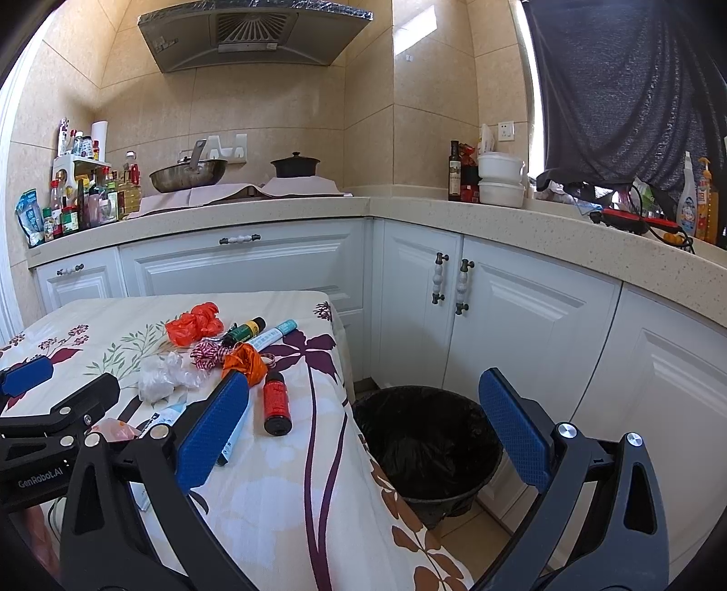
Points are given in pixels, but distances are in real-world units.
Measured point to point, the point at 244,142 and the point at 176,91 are five hundred three millimetres apart.
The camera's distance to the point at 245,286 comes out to seven hundred seventy-four millimetres.
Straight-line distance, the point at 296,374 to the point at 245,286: five hundred seventy-three millimetres.
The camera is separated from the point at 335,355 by three hundred forty-three millimetres.
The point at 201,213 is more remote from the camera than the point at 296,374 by three hundred fifty-four millimetres.
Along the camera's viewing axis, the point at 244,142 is one thousand twenty-one millimetres out.
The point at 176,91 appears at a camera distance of eight hundred thirty-four millimetres.
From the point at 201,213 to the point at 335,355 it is five hundred seventy-seven millimetres.
